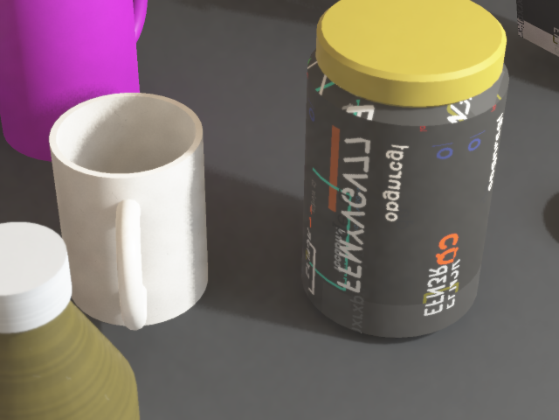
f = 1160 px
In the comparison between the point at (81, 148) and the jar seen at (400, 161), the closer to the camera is the jar seen at (400, 161).
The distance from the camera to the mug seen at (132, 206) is 489 millimeters.
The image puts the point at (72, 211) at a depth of 510 millimeters.
